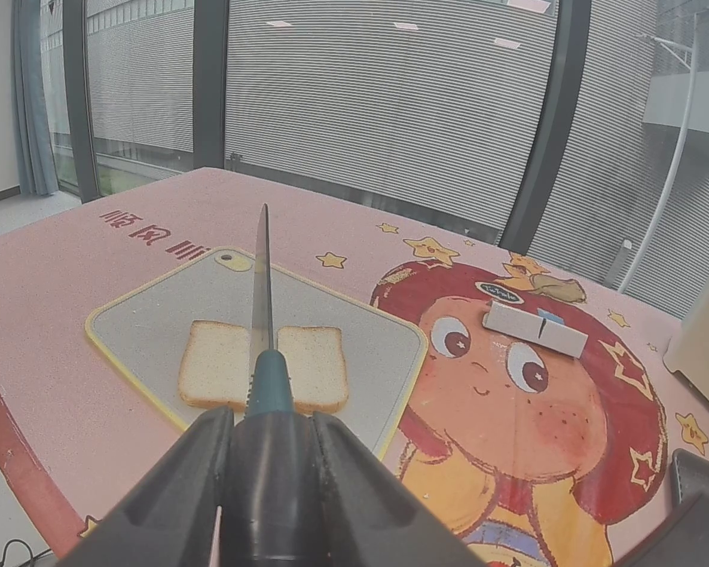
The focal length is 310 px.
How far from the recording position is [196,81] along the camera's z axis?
1.153 m

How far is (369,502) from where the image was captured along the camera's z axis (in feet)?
0.191

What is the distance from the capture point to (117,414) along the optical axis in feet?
0.509

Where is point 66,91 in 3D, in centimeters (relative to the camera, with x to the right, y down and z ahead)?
(-204.8, -143.7, 138.9)

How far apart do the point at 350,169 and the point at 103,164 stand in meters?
1.964

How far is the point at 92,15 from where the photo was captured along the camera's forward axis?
3.831 feet

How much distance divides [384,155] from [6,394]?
4.335ft

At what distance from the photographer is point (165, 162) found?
154.9cm

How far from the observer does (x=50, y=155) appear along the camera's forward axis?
1.731 m

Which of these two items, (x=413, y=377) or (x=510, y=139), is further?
(x=510, y=139)

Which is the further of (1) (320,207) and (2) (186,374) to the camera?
(1) (320,207)

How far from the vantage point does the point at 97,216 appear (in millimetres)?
356

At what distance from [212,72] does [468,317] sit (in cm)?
149.2

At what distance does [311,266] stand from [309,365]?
0.160m

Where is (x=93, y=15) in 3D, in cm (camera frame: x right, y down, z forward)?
(-166.7, -187.5, 116.9)

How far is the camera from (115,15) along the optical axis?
114.7cm

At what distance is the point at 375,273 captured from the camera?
1.251 ft

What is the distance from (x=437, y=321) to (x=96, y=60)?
2.615 meters

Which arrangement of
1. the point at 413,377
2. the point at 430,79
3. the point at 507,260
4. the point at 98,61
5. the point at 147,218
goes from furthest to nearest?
the point at 98,61, the point at 430,79, the point at 507,260, the point at 147,218, the point at 413,377

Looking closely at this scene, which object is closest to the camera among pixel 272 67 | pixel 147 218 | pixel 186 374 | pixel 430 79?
pixel 186 374

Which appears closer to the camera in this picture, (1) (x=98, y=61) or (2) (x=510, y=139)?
(2) (x=510, y=139)

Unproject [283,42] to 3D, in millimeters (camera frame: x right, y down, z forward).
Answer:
(-250, -1045, 1098)

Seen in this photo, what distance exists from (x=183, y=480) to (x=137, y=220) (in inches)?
17.25
